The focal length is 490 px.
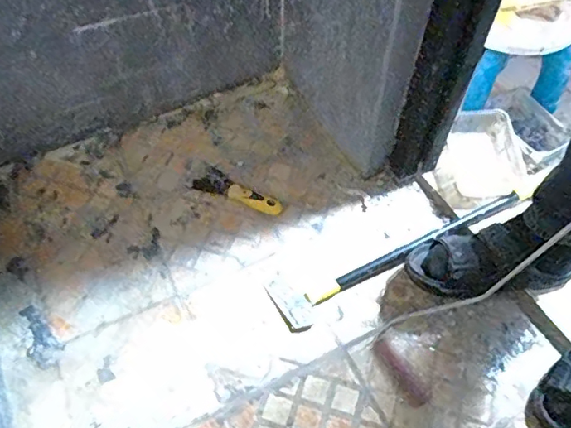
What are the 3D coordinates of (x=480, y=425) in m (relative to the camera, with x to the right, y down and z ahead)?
(0.278, 0.303, 0.697)

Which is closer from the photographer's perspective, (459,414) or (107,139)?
(459,414)

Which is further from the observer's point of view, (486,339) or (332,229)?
(332,229)

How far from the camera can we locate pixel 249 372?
0.742 metres

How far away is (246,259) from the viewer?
0.855m

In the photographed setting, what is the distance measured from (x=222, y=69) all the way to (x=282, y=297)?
0.517 meters

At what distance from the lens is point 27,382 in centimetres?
73.1

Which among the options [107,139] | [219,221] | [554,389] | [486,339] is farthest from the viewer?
[107,139]

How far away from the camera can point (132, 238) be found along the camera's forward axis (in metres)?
0.872

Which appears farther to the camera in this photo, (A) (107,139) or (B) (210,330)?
(A) (107,139)

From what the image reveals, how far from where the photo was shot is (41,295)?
803mm

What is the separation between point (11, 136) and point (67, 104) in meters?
0.113

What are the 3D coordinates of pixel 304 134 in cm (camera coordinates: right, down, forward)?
(4.0, -16.6, 103.2)

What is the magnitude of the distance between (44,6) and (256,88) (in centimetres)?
44.0

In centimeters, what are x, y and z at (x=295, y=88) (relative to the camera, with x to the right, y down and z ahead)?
(2.2, -27.7, 109.4)

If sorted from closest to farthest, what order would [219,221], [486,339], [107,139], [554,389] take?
[554,389]
[486,339]
[219,221]
[107,139]

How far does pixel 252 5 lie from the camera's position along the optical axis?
975mm

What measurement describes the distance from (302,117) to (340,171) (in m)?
0.170

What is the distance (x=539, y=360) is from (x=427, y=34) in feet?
1.708

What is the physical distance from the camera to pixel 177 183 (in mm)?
942

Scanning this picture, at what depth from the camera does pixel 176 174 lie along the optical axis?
3.140 feet

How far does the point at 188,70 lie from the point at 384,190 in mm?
462

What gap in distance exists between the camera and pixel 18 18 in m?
0.796
